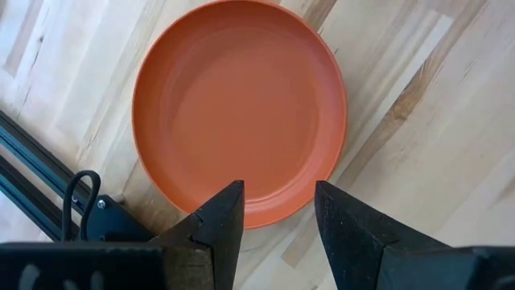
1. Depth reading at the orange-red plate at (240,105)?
9.8 inches
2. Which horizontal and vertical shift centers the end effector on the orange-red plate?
1.1 inches left, 0.3 inches up
